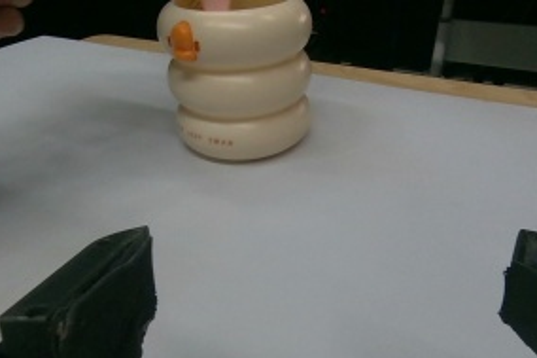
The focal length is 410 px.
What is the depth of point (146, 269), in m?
0.083
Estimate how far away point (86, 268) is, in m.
0.070
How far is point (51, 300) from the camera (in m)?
0.061
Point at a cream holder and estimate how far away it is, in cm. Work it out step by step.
Location: (239, 71)
Opposite edges: (169, 80), (309, 80)
Size in the image = 309 − 169 = 140 px
Physical size ≈ 9.5 cm
Distance = focal length × physical size / size in the image = 410 × 9.5 / 140 = 27.8 cm
